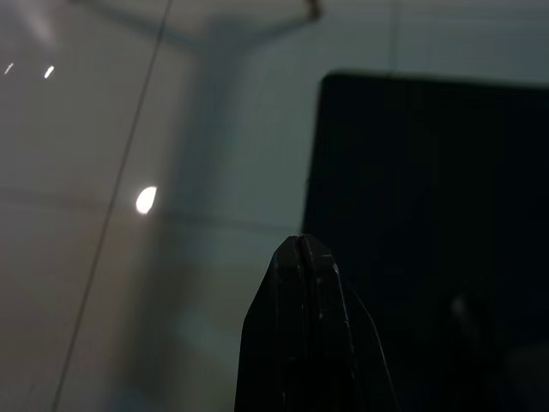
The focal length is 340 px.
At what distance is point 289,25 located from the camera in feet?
2.703

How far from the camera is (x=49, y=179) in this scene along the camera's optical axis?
2.525 ft

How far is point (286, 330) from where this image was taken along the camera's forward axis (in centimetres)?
6.8

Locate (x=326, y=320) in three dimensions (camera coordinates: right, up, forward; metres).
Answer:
(0.011, -0.023, 0.070)

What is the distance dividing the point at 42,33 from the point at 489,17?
1.107 metres

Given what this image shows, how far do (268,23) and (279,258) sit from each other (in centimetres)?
87.3

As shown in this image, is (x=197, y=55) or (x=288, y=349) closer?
(x=288, y=349)

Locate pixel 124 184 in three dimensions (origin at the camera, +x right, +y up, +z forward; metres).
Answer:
(-0.327, 0.047, 0.746)

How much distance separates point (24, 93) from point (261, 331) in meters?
1.011

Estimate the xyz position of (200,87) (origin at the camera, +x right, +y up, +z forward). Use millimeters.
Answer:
(-172, 277, 794)

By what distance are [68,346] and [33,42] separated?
74.2cm

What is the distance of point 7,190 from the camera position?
77.8 centimetres

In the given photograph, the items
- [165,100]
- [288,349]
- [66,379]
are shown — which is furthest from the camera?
[165,100]

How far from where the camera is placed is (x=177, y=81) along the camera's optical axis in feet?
2.623

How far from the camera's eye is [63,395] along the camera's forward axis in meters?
0.623

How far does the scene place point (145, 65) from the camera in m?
0.816

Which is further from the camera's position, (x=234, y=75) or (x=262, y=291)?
(x=234, y=75)

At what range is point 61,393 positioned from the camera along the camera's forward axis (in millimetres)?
624

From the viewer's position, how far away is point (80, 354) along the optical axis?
64.9 cm

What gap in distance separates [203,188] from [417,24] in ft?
2.070

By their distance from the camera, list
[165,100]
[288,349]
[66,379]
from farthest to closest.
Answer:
[165,100]
[66,379]
[288,349]

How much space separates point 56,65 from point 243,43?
0.464m

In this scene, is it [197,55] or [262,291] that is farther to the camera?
[197,55]
